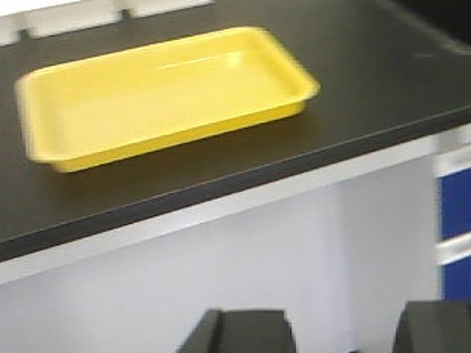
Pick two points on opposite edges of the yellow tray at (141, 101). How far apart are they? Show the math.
Actual size ≈ 33.3 cm
Edges: (23, 127), (299, 67)
Size in pixels = sqrt((299 - 23)^2 + (127 - 67)^2) = 282 px
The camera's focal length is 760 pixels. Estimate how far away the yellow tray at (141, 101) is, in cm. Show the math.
Distance = focal length * actual size / size in pixels = 760 * 33.3 / 282 = 89.7 cm
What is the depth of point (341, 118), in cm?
90.4
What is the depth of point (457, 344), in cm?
11.3
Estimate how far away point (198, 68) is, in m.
1.05
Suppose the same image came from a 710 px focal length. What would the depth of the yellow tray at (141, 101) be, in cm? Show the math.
Distance = focal length * actual size / size in pixels = 710 * 33.3 / 282 = 83.8 cm
